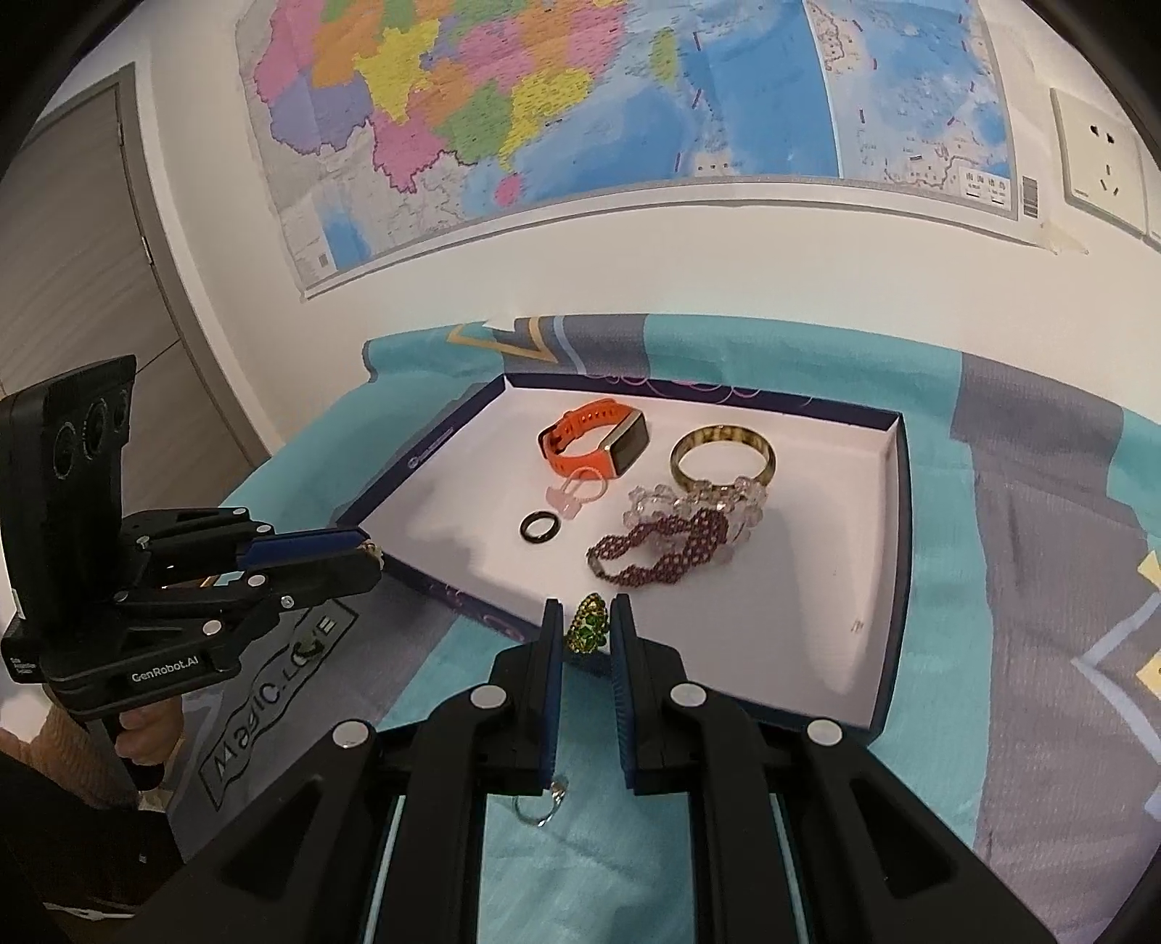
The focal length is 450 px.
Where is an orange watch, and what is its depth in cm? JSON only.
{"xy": [618, 450], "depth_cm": 25.5}
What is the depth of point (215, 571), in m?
0.14
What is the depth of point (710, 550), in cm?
19.7
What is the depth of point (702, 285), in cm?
31.2
